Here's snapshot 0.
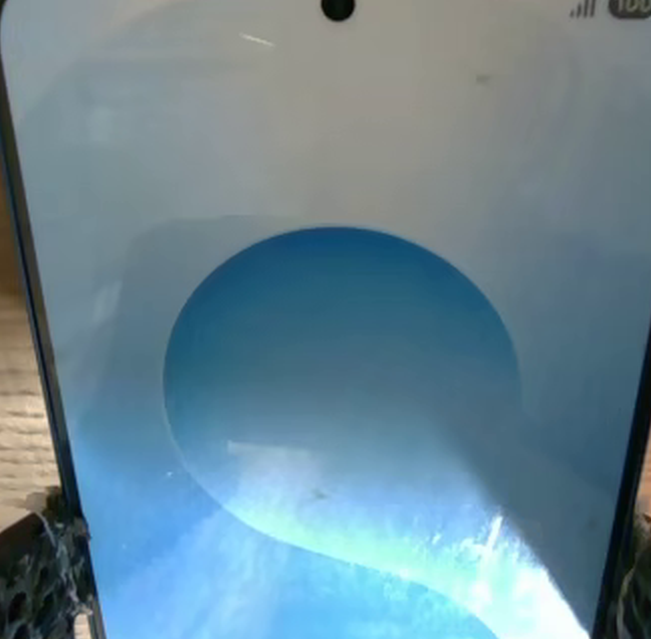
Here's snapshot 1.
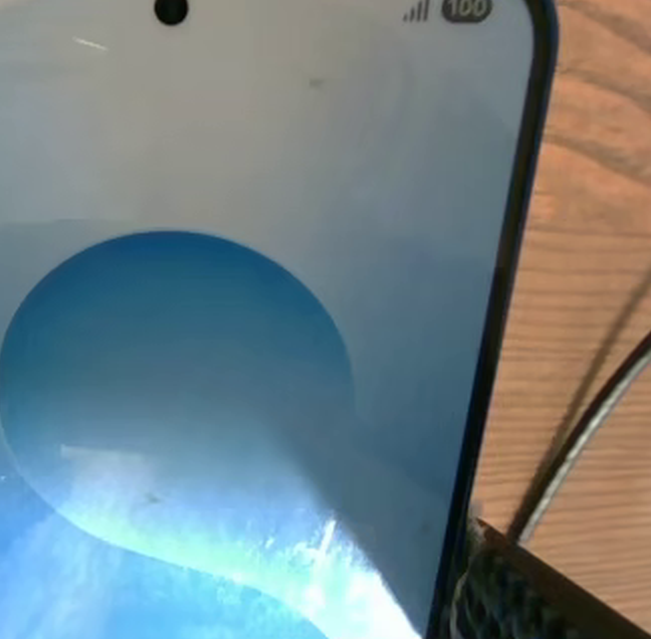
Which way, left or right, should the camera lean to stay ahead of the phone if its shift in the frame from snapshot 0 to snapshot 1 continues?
left
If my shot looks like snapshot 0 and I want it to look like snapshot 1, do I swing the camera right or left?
right
